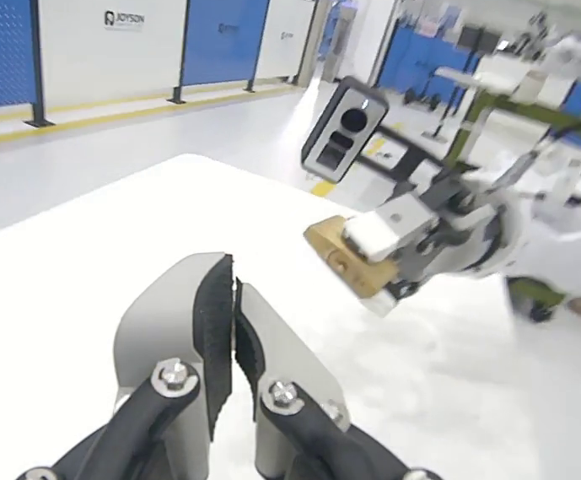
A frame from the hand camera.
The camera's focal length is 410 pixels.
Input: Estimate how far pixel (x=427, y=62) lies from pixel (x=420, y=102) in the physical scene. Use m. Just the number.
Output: 0.45
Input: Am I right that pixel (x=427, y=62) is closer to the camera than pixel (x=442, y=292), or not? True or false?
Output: False
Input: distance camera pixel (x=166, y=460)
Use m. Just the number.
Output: 0.08
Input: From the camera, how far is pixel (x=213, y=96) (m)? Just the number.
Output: 4.09
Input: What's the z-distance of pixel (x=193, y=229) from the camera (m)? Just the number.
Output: 0.54
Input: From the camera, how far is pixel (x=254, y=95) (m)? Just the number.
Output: 4.54
